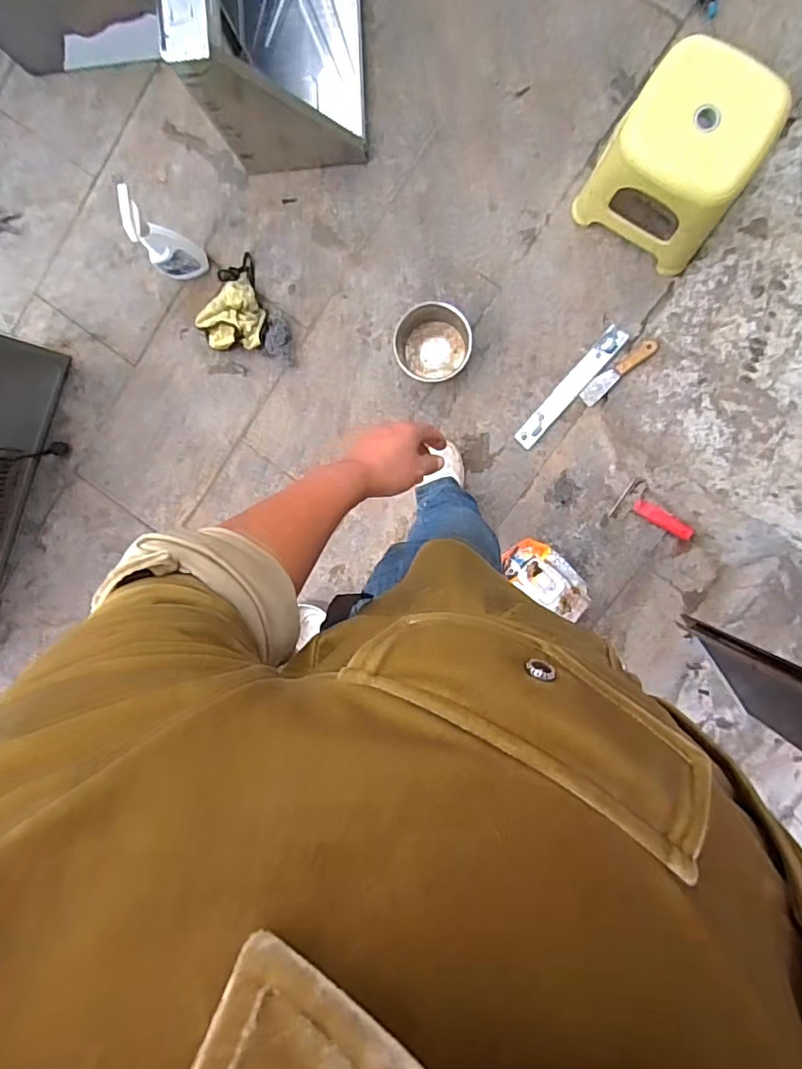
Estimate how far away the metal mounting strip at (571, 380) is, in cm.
126.7
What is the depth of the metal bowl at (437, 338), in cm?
124.4
